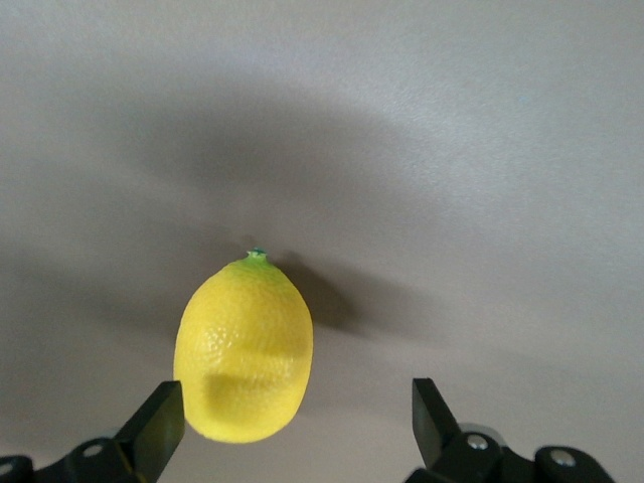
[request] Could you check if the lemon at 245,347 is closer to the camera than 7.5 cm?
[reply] no
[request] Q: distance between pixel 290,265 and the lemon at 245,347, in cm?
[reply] It's about 5.4 cm.
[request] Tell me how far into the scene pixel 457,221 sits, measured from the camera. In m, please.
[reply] 0.182 m or so.
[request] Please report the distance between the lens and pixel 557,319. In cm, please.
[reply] Somewhere near 19.1 cm.
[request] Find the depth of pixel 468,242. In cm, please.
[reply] I'd estimate 18.4 cm.
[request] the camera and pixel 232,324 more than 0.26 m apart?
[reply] no
